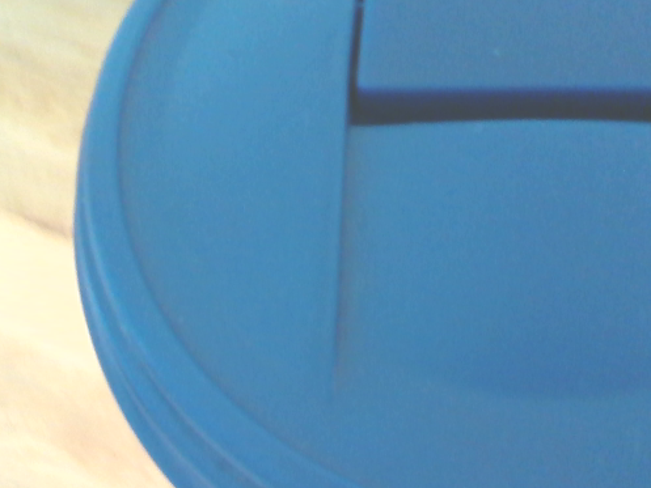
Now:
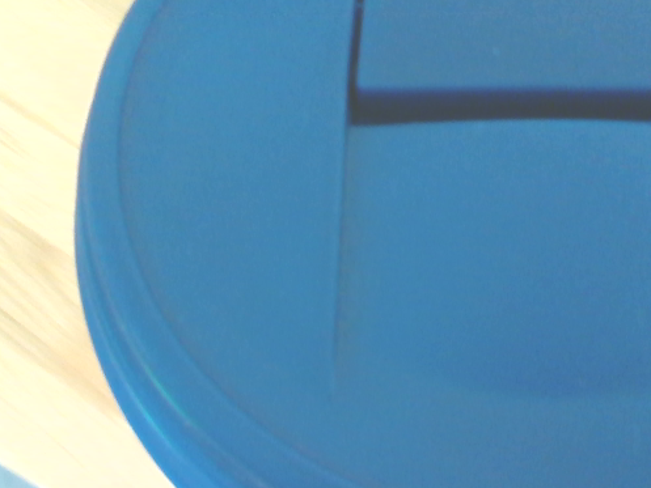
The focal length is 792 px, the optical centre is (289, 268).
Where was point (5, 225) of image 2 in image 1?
out of view
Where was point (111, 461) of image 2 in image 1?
out of view
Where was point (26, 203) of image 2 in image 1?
out of view
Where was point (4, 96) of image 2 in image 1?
out of view
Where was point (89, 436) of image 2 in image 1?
out of view
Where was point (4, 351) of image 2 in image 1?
out of view
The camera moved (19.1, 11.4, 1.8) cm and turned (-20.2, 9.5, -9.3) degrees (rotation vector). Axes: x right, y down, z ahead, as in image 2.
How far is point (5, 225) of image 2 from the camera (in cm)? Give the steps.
Match in image 1: out of view, so can't triangulate
Depth by eye ≈ 38.7 cm
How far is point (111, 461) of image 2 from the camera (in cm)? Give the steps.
Match in image 1: out of view, so can't triangulate
Depth by eye ≈ 39.6 cm
